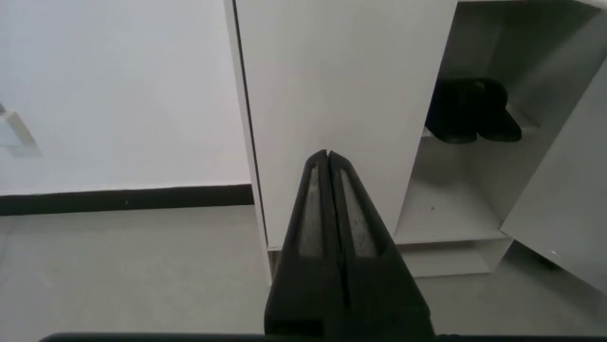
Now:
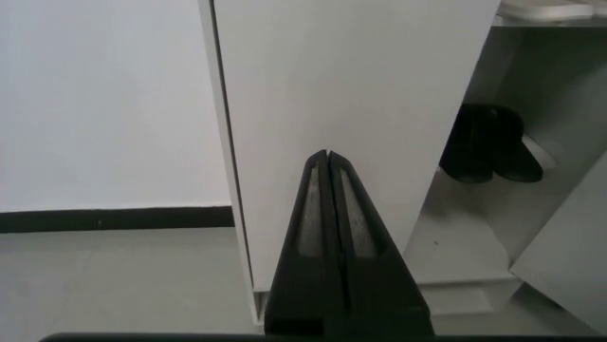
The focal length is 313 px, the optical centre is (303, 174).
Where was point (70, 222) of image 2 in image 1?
[100, 203]
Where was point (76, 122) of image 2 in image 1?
[107, 108]
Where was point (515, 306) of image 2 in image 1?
[508, 264]
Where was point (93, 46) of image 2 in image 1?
[123, 38]
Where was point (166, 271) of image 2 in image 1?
[188, 243]
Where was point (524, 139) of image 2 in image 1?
[508, 106]
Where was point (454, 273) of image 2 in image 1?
[450, 232]
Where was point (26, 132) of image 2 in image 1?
[63, 119]
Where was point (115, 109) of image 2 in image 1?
[141, 95]
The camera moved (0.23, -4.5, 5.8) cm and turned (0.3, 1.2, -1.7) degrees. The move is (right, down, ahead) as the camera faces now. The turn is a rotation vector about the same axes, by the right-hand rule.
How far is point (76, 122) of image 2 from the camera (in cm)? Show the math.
In image 1: (107, 108)
Lens distortion: small
Without the rotation = (107, 108) rotated by (-0.3, -1.2, 1.7) degrees = (100, 103)
Parallax in x = 100 - 76 = 24 px
Pixels from centre = 100 - 303 = -203 px
Depth = (focal length × move right - pixels from centre × move ahead) / parallax = (313 × 0.23 - (-203) × 5.8) / 24 = (71.99 - (-1177.4)) / 24 = 1249.39 / 24 = 52.1 cm
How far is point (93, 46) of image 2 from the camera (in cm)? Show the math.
In image 1: (123, 38)
Lens distortion: small
Without the rotation = (123, 38) rotated by (-0.3, -1.2, 1.7) degrees = (119, 33)
Parallax in x = 119 - 93 = 26 px
Pixels from centre = 119 - 303 = -184 px
Depth = (focal length × move right - pixels from centre × move ahead) / parallax = (313 × 0.23 - (-184) × 5.8) / 26 = (71.99 - (-1067.2)) / 26 = 1139.19 / 26 = 43.8 cm
